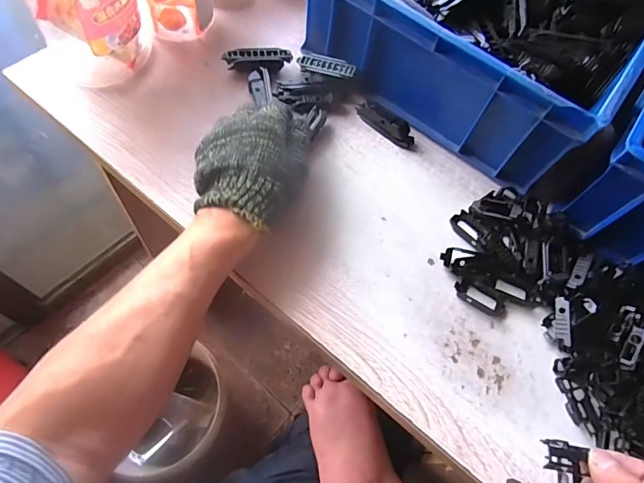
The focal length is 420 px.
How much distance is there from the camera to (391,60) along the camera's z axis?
0.452 m

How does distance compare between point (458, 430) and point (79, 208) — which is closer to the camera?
point (458, 430)

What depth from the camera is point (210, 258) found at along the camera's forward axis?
339 millimetres

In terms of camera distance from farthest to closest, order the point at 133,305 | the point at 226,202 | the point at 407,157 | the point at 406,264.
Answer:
the point at 407,157 > the point at 406,264 > the point at 226,202 > the point at 133,305

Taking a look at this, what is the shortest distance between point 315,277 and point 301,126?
0.150 meters

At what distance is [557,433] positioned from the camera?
35.8 centimetres

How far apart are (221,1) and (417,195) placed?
0.355m

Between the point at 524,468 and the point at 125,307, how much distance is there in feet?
1.130

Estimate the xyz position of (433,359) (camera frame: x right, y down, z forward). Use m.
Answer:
(0.101, 0.106, 0.382)

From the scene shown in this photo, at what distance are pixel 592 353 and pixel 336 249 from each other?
25.0cm

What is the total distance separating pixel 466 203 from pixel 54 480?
0.419 metres

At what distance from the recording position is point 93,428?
0.284 metres

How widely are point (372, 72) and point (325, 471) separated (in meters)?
0.466

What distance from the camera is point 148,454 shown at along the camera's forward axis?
874 mm

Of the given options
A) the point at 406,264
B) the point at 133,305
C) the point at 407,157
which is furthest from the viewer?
the point at 407,157

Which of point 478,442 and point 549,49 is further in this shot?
point 549,49

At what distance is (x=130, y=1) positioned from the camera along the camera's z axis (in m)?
0.434

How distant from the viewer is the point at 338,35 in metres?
0.476

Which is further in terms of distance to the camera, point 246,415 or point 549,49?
point 246,415

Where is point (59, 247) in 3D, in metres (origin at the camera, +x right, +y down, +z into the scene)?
(-0.671, 0.016, 1.078)

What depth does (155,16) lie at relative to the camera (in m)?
0.481

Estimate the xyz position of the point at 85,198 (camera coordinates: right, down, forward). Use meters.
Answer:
(-0.612, -0.113, 1.094)

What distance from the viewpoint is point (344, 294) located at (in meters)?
0.402
